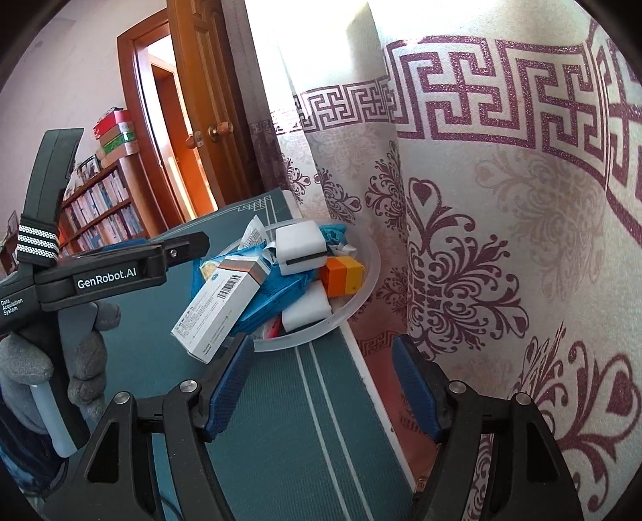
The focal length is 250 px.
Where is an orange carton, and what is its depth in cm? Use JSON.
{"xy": [345, 275], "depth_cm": 25.1}
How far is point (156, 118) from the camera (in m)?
1.16
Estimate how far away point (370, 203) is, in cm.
29.7
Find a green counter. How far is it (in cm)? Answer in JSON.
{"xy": [281, 441], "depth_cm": 16.1}
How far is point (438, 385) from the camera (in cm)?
7.4
